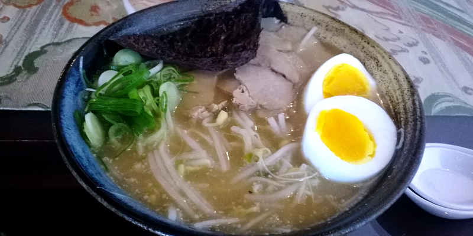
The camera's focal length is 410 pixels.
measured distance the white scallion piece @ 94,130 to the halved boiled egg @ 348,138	13.3 cm
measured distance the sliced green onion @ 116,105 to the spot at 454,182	19.6 cm
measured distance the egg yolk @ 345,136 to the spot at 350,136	0.3 cm
